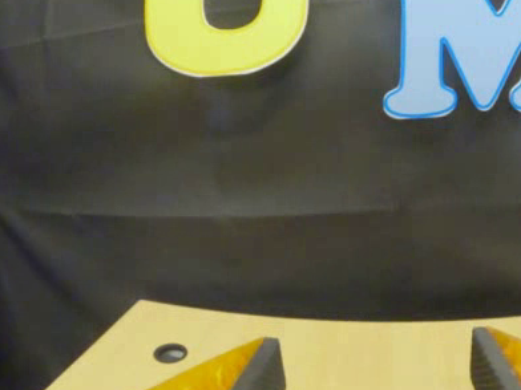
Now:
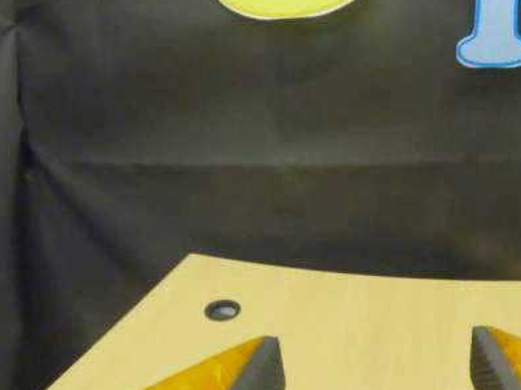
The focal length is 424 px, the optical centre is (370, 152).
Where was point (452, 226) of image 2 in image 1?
[388, 270]
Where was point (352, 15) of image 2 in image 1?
[284, 69]
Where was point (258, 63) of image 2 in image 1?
[194, 117]
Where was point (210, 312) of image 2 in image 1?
[159, 355]
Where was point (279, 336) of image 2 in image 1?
hidden
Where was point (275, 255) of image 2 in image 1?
[220, 302]
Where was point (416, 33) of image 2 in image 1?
[347, 85]
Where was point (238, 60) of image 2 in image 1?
[175, 114]
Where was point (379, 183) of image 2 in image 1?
[314, 232]
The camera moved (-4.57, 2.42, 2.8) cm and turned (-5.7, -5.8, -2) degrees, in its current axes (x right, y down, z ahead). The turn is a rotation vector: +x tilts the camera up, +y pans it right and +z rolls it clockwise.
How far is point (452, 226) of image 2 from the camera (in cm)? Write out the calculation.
Same point in image 1: (388, 270)
Lens distortion: too large to triangulate
Depth by eye ~ 76.7 cm
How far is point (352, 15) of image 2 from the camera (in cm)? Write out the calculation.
Same point in image 1: (284, 69)
Lens distortion: too large to triangulate
Depth by eye ~ 69.2 cm
